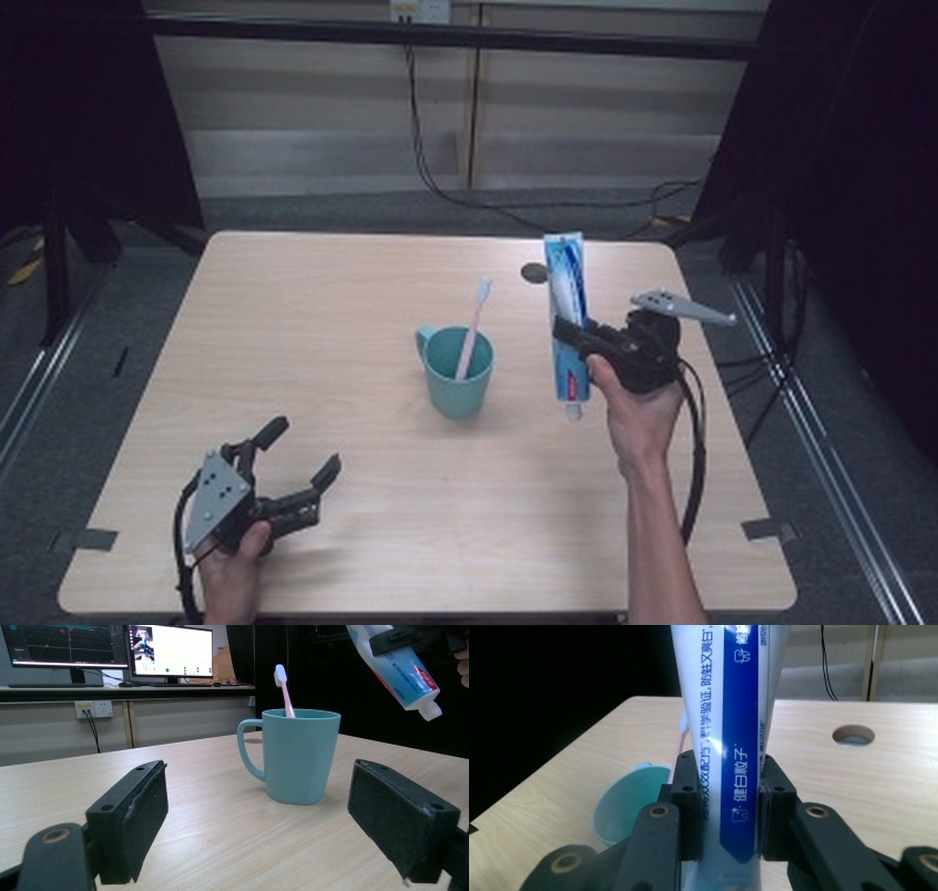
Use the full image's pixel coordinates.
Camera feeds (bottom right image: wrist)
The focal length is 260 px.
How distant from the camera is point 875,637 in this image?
1.142 m

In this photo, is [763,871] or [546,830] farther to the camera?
[546,830]

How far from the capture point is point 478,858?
378mm

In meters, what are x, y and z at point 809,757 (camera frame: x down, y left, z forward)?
(-0.001, -0.139, 0.338)

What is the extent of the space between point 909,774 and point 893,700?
1344 mm

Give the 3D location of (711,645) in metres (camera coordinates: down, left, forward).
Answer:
(-0.031, -0.002, 0.069)

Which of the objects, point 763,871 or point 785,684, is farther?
point 785,684

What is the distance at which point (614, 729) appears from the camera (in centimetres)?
57.3

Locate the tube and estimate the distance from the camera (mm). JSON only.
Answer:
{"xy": [728, 732], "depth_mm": 76}

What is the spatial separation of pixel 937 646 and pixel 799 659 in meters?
0.545

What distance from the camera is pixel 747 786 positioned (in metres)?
0.081

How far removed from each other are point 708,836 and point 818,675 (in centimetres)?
147.8

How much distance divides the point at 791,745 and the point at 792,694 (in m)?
1.252

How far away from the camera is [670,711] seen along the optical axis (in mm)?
554

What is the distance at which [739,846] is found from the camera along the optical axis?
0.082 m

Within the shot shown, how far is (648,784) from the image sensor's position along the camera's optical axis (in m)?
0.259

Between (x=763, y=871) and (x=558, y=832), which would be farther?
(x=558, y=832)

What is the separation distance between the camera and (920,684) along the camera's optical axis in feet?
4.378
